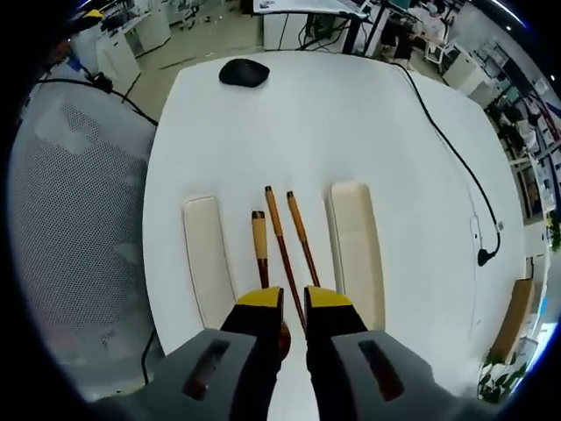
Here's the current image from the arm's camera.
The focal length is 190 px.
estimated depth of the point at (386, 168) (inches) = 10.0
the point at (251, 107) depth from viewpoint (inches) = 10.7
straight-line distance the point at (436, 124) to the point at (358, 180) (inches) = 11.9
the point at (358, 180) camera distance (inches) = 9.6
